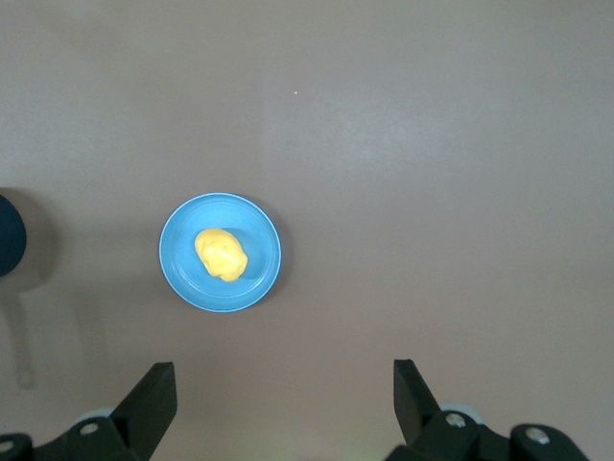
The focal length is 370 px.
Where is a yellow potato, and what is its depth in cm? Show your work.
Location: (221, 252)
Edge pixels: (206, 228), (237, 279)
Size in pixels = √((237 - 206)² + (279 - 228)²) = 60 px
True size ≈ 9.4 cm
Distance from the camera = focal length · true size / size in pixels = 370 · 9.4 / 60 = 58.0 cm
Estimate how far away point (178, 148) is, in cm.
59.6
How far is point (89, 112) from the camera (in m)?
0.59
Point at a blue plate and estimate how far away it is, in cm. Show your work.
Location: (228, 211)
Edge pixels: (159, 252), (280, 252)
Size in pixels = 280 - 159 = 121 px
True size ≈ 19.7 cm
Distance from the camera = focal length · true size / size in pixels = 370 · 19.7 / 121 = 60.2 cm
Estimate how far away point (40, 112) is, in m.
0.59
